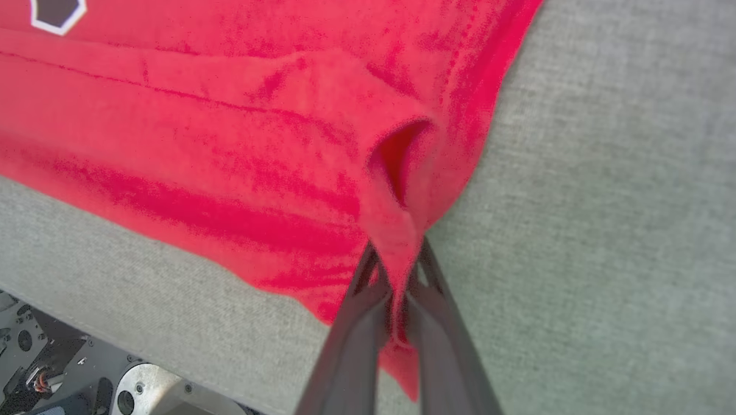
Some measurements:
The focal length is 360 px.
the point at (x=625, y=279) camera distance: 4 in
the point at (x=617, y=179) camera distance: 3 in
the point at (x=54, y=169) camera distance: 6 in
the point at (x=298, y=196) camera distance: 4 in
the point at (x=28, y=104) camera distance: 5 in
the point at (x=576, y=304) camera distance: 4 in
